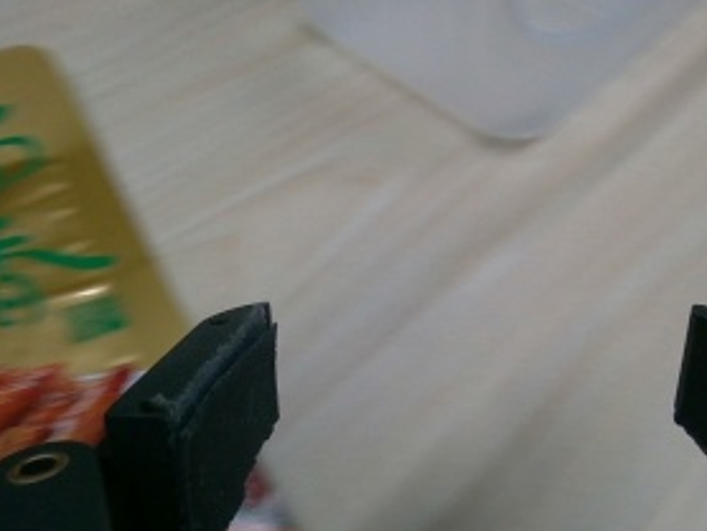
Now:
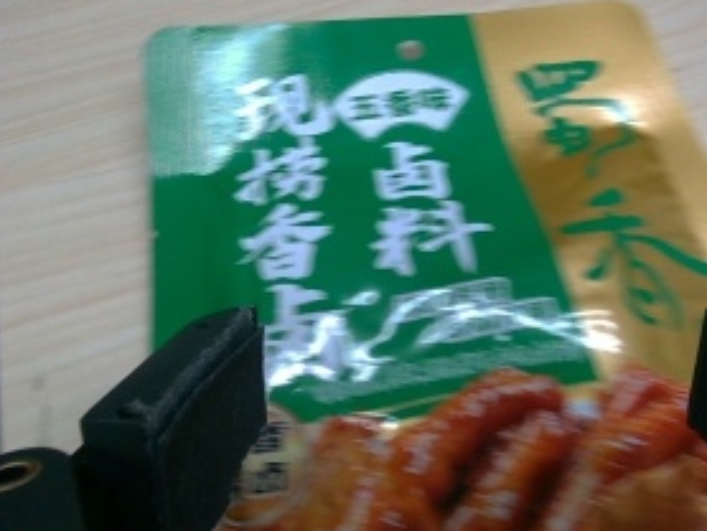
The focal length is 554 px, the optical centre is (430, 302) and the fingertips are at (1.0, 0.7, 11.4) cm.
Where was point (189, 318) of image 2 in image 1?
out of view
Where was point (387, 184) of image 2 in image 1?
out of view
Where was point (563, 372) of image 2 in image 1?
out of view
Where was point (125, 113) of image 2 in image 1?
out of view
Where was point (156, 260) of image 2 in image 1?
out of view
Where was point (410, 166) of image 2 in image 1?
out of view
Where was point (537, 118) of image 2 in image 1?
out of view
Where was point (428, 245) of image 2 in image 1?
out of view
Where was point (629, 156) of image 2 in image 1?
[31, 183]
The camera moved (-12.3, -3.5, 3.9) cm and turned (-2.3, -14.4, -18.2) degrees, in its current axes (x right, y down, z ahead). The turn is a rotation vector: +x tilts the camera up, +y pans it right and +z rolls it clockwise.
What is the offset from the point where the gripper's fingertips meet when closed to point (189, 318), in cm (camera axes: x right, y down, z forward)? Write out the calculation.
Match in image 1: out of view, so can't triangulate
Estimated depth: about 13.8 cm
Right of the camera = (x - centre x) * depth / focal length = (189 - 430) * 13.8 / 554 = -6.0 cm
Down from the camera = (y - centre y) * depth / focal length = (318 - 302) * 13.8 / 554 = 0.4 cm
From the fingertips = (right, down, depth) - fingertips = (-6.0, 0.4, 13.8) - (1.0, 0.7, 11.4) = (-7.0, -0.3, 2.4) cm
Between the fingers? no
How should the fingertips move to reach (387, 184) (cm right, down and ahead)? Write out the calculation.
Match in image 1: out of view, so can't triangulate
Estimated depth: about 15.5 cm
Right of the camera = (x - centre x) * depth / focal length = (387 - 430) * 15.5 / 554 = -1.2 cm
Down from the camera = (y - centre y) * depth / focal length = (184 - 302) * 15.5 / 554 = -3.3 cm
From the fingertips = (right, down, depth) - fingertips = (-1.2, -3.3, 15.5) - (1.0, 0.7, 11.4) = (-2.2, -4.0, 4.1) cm
Between the fingers? no
